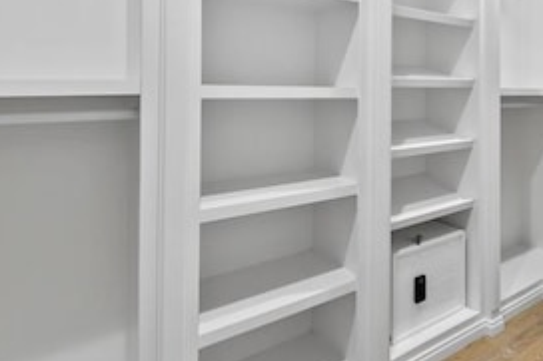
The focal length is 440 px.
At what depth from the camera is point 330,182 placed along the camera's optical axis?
1668 mm

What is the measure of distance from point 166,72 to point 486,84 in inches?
54.0

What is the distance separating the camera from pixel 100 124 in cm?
151

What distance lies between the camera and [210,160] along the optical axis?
1758 millimetres

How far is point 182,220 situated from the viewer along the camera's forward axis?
135 centimetres

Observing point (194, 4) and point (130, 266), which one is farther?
point (130, 266)

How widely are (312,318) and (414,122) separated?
1027mm

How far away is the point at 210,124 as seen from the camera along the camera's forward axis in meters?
1.74

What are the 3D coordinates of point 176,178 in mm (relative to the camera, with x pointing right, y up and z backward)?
(-223, 26, -1317)

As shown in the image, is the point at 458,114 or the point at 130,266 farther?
the point at 458,114

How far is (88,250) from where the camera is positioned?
5.11 ft

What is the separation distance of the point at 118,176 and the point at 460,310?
157 cm

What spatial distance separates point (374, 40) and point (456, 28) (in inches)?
25.1

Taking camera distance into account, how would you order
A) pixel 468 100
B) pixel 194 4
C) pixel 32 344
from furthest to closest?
pixel 468 100 → pixel 32 344 → pixel 194 4

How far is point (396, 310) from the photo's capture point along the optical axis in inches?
74.3

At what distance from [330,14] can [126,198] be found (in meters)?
0.96

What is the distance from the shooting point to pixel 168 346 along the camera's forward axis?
1.40 meters

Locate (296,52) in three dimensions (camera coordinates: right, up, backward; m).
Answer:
(0.12, 0.54, -1.79)

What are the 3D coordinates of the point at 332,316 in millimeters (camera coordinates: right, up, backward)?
(283, -520, -1890)

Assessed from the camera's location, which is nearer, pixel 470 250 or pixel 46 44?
pixel 46 44

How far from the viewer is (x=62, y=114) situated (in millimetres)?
1322

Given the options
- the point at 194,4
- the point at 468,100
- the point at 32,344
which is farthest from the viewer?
the point at 468,100

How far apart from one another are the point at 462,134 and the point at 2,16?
66.8 inches
